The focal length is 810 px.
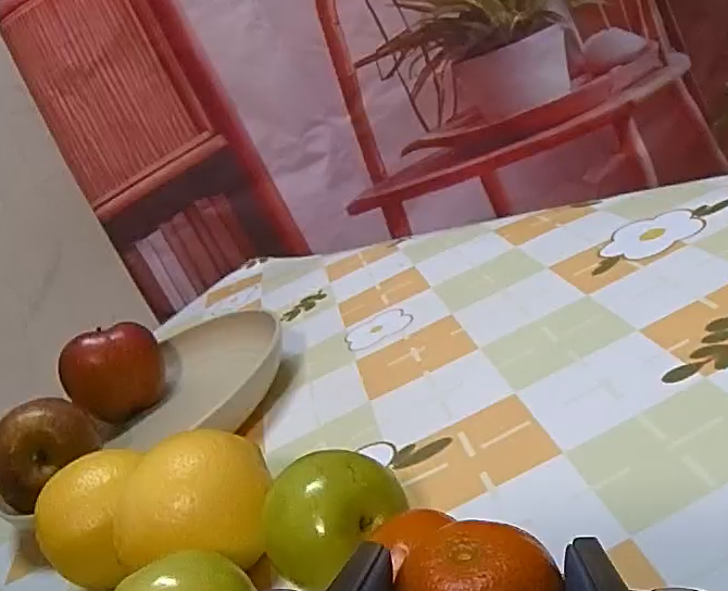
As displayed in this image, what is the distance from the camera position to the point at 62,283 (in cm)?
127.5

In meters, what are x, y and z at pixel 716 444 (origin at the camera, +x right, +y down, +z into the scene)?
(0.104, 0.044, 0.222)

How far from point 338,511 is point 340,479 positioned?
0.035 feet

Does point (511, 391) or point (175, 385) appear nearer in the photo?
point (511, 391)

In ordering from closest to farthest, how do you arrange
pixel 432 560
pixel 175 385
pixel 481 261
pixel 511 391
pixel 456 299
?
pixel 432 560
pixel 511 391
pixel 456 299
pixel 481 261
pixel 175 385

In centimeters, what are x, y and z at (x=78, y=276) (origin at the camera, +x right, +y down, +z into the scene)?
(-46.8, -3.7, 127.2)

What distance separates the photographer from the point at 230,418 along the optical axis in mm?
383

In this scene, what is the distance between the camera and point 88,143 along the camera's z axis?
92.1 centimetres

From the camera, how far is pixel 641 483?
0.734ft

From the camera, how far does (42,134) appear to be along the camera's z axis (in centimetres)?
120.3

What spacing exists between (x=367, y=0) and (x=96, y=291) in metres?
0.666

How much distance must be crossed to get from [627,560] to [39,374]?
50.62 inches

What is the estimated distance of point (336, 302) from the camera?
533 millimetres

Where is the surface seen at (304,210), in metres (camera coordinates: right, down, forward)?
(-0.072, -0.102, 0.966)

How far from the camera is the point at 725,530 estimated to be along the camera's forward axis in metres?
0.188

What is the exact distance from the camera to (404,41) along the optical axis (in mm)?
918

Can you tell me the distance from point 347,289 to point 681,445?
341 millimetres

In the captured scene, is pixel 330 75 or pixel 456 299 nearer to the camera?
pixel 456 299

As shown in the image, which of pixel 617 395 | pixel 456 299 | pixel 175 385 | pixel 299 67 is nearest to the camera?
pixel 617 395

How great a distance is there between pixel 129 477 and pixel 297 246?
70.1 cm

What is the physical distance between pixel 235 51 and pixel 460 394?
0.685 metres

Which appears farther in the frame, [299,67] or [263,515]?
[299,67]

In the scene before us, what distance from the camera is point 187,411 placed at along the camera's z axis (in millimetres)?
464
